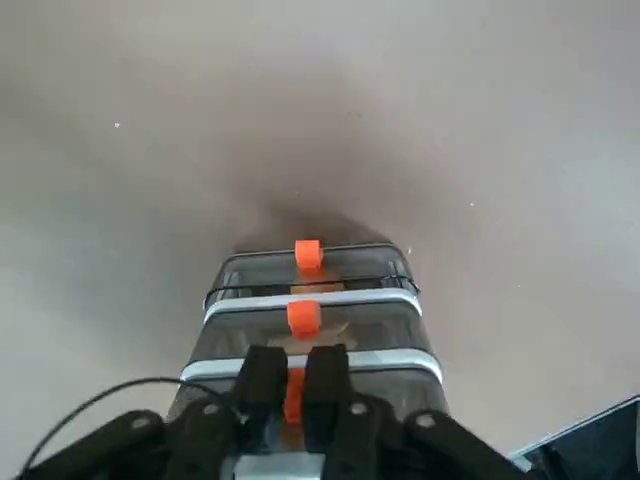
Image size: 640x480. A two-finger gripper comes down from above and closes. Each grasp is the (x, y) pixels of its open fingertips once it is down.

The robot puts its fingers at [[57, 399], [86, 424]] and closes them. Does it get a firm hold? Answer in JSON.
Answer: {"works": true}

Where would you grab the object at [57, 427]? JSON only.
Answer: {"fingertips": [[85, 386], [107, 403]]}

